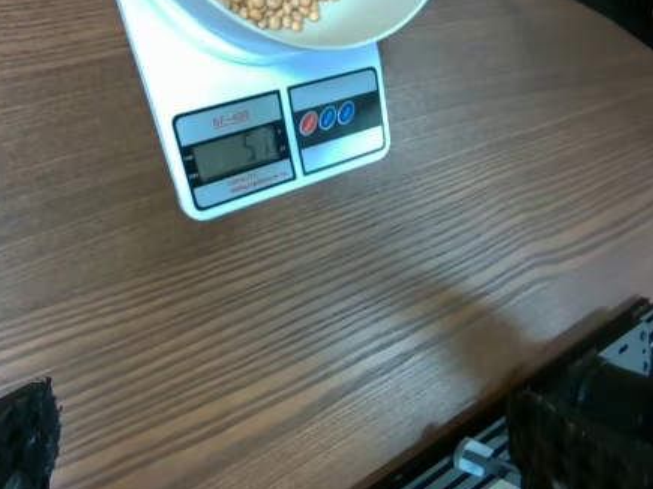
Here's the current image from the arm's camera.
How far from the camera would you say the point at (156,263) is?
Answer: 0.284 m
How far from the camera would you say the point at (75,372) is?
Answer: 0.268 m
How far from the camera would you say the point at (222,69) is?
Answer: 0.265 m
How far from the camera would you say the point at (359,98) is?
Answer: 0.318 m
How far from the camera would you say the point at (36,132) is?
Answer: 0.243 m
